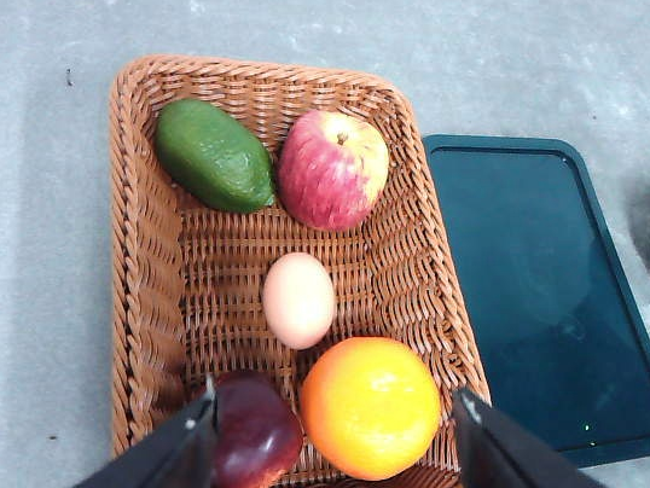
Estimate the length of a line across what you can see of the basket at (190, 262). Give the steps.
True span ≈ 19.7 cm
Endpoints: (113, 310), (464, 308)
Span in the image = √((464 - 113)² + (310 - 308)²) = 351 px
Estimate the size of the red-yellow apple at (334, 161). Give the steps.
True span ≈ 7.5 cm
Endpoints: (316, 227), (348, 116)
Span in the image = √((348 - 316)² + (227 - 116)²) = 116 px
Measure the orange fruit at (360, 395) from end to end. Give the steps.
True span ≈ 7.4 cm
Endpoints: (321, 356), (421, 456)
Span in the image = √((421 - 321)² + (456 - 356)²) = 141 px
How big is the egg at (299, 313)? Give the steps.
True span ≈ 5.9 cm
Endpoints: (299, 253), (299, 348)
Span in the image = 348 - 253 = 95 px
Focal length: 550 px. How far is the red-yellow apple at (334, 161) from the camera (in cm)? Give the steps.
Distance = focal length × true span / span in the image = 550 × 7.5 / 116 = 35.6 cm
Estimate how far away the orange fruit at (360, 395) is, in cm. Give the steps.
Distance = focal length × true span / span in the image = 550 × 7.4 / 141 = 28.9 cm
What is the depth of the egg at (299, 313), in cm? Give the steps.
Distance = focal length × true span / span in the image = 550 × 5.9 / 95 = 34.2 cm
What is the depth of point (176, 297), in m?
0.335
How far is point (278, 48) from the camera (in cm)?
46.3
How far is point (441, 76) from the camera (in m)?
0.504
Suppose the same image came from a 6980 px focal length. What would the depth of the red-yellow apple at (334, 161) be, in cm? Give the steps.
Distance = focal length × true span / span in the image = 6980 × 7.5 / 116 = 451.3 cm
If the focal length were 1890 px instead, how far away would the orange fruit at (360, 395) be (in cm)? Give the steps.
Distance = focal length × true span / span in the image = 1890 × 7.4 / 141 = 99.2 cm
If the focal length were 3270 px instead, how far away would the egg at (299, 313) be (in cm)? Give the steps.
Distance = focal length × true span / span in the image = 3270 × 5.9 / 95 = 203.1 cm
